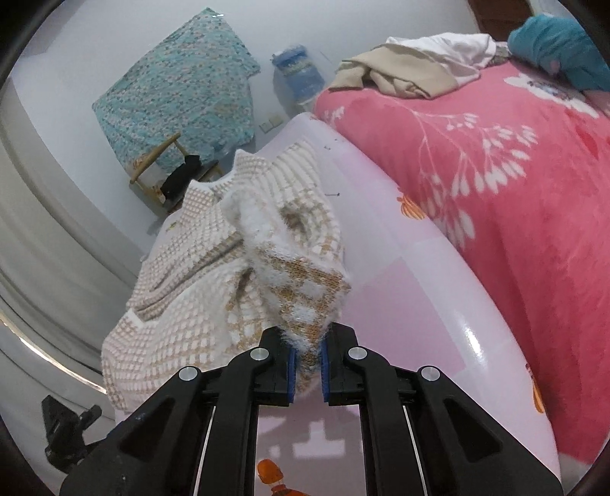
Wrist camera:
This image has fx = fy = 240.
What's the length of the vector from the teal patterned cloth at x=178, y=84 to the pink flowered blanket at x=496, y=190? Reply in plain English.
=> About 186.6 centimeters.
need distance the surface at x=469, y=110 to the surface at x=511, y=234
Reply in plain English.
=> Best guess: 18.6 centimeters.
Report the depth value at the pink flowered blanket at x=496, y=190. Reply in plain English.
=> Approximately 13.2 centimeters.
The teal patterned cloth at x=178, y=84 and the surface at x=469, y=110: which one is nearer to the camera? Reply in plain English.
=> Looks like the surface at x=469, y=110.
